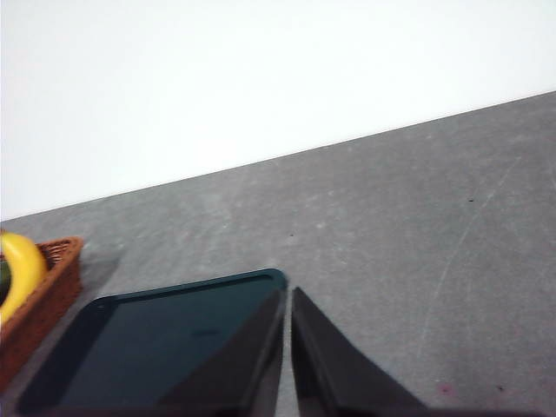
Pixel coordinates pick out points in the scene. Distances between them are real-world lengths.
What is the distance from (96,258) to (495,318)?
55.0cm

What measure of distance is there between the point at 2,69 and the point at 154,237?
44.5 centimetres

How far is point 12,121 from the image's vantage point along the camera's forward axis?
30.24 inches

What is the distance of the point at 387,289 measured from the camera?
386 mm

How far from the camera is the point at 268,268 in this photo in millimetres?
456

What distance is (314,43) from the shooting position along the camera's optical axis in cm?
65.3

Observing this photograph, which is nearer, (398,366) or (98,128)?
(398,366)

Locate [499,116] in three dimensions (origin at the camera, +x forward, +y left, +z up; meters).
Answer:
(0.645, -0.352, 0.149)

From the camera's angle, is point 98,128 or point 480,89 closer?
point 480,89

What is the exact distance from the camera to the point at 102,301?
1.648 ft

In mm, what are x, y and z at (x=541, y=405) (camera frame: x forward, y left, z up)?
(258, -170, -131)

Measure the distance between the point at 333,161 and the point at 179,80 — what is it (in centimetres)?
31.0

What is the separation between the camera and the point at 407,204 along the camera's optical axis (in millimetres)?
501

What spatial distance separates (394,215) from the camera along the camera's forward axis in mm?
488

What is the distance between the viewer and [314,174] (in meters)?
0.654

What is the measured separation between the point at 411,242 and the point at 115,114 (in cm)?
59.6

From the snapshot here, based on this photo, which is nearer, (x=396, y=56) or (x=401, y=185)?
(x=401, y=185)
